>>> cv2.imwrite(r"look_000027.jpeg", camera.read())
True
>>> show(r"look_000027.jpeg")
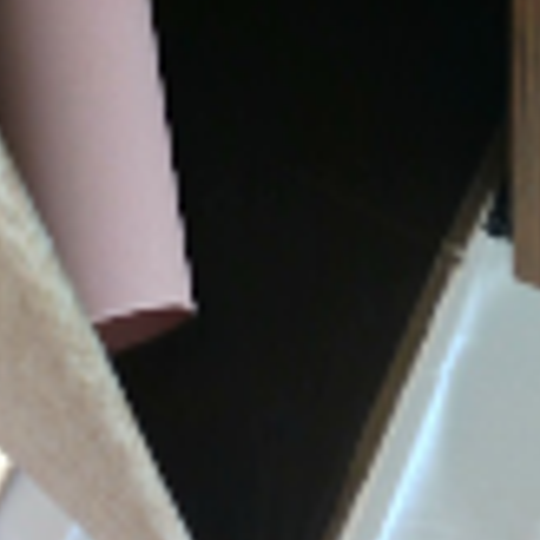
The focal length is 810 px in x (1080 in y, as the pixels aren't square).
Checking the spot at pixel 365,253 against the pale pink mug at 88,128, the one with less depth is the pale pink mug at 88,128.
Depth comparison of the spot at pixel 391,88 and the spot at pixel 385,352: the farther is the spot at pixel 391,88.
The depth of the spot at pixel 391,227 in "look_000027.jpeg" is 337 mm.
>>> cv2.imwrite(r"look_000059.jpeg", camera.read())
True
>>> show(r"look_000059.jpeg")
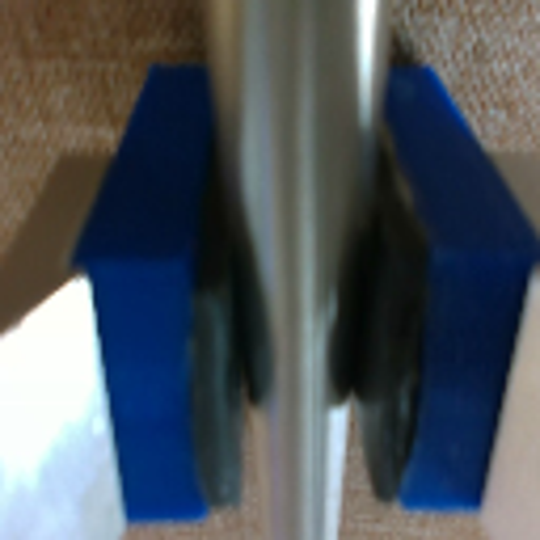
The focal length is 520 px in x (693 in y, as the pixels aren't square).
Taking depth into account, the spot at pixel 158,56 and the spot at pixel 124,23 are 6 mm apart.
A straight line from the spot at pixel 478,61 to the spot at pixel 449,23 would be 7 mm long.
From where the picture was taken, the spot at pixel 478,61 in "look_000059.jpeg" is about 87 mm away.
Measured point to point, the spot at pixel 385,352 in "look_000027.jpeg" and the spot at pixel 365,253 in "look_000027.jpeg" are 35 mm apart.
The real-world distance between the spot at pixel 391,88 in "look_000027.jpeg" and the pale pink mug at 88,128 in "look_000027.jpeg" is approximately 146 mm.
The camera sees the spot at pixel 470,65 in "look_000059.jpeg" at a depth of 87 mm.
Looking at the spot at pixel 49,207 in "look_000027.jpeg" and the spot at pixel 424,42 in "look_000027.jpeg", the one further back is the spot at pixel 424,42 in "look_000027.jpeg".
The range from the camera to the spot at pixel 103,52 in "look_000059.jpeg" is 86 mm.
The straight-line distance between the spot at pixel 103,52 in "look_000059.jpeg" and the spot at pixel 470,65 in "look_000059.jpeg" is 61 mm.
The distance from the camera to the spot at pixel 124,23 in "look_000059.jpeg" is 83 mm.
